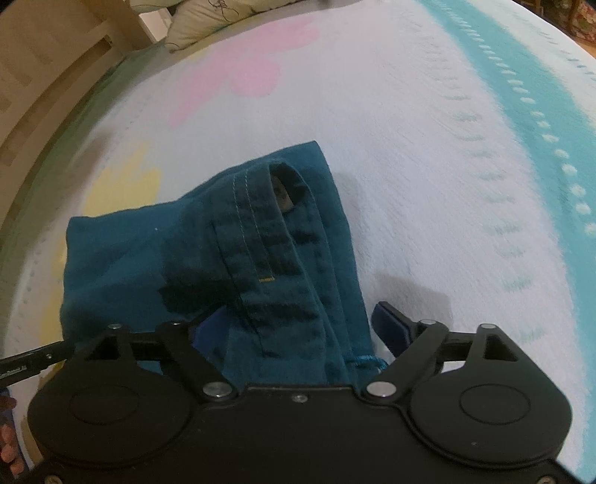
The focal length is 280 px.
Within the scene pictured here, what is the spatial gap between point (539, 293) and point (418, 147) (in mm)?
133

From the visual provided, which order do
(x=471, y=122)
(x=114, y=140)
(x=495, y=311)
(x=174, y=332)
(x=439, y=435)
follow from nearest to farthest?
1. (x=439, y=435)
2. (x=174, y=332)
3. (x=495, y=311)
4. (x=471, y=122)
5. (x=114, y=140)

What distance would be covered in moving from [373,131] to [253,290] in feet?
0.520

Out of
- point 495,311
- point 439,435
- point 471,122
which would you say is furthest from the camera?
point 471,122

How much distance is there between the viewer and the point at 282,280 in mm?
129

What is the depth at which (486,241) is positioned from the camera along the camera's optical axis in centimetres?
14.5

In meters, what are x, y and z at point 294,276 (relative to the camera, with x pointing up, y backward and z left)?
(-0.012, -0.129, 0.004)

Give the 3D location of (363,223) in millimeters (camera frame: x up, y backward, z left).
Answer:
(18, -174, -38)

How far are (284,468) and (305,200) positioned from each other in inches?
4.91

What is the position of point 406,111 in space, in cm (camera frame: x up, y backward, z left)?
(11.9, -20.6, -8.7)

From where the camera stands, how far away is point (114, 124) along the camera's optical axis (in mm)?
414

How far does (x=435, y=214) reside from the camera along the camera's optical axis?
0.537 feet

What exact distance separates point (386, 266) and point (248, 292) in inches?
3.15

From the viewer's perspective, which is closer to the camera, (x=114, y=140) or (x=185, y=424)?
(x=185, y=424)

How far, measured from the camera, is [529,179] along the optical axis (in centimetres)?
14.5

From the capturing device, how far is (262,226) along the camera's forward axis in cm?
13.0

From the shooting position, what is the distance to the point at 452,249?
15.1 centimetres

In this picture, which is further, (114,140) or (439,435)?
(114,140)

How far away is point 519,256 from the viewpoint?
0.436ft

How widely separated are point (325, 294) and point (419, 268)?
61 mm

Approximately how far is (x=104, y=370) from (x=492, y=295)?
0.582ft

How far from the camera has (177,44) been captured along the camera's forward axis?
488 mm

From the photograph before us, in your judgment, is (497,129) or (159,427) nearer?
(159,427)
